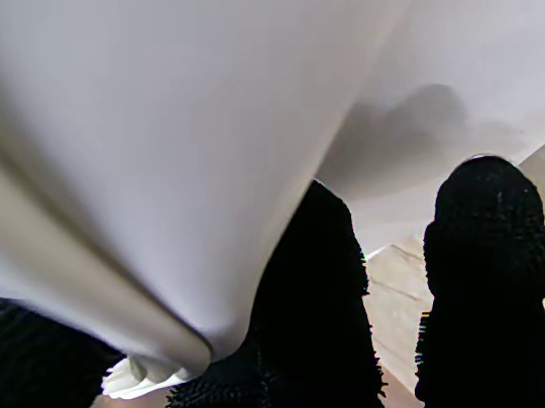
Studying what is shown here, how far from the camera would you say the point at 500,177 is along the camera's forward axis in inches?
4.02

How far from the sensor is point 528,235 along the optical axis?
98 mm

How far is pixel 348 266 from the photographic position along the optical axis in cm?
10.7

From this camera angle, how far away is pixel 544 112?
151 millimetres

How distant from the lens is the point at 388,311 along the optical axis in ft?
1.272

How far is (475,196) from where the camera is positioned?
0.100m

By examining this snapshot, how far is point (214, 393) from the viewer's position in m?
0.114

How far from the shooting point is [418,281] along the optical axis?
32.2 centimetres
